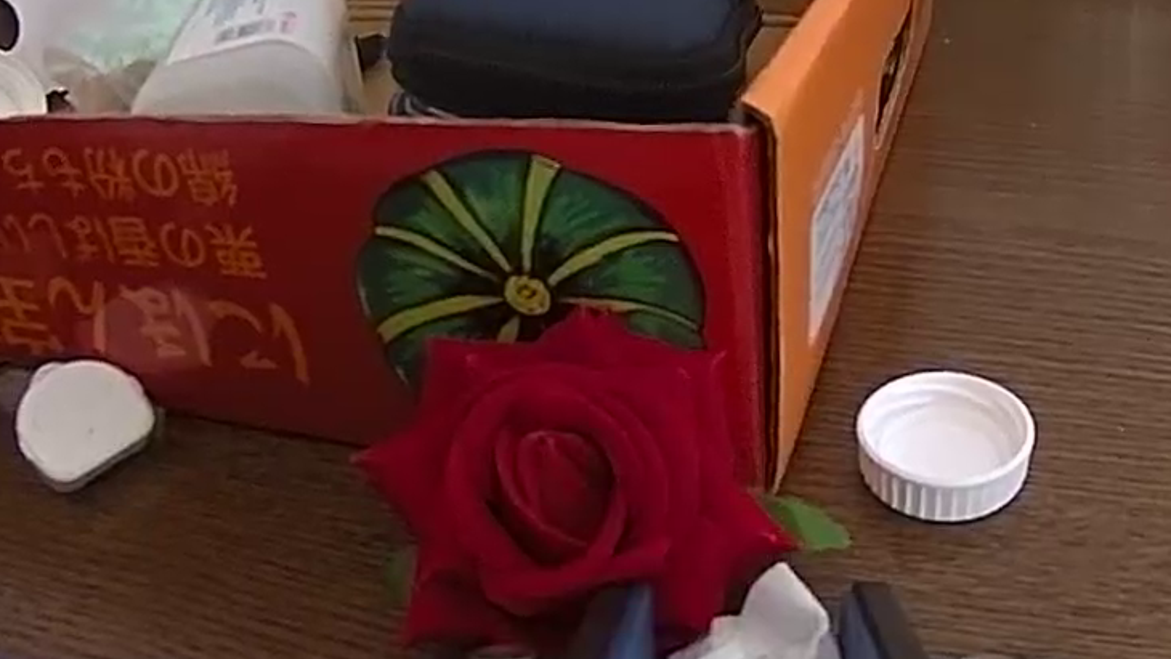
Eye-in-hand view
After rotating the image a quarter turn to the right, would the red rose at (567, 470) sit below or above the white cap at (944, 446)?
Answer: above
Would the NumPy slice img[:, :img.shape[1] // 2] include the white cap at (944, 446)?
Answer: no
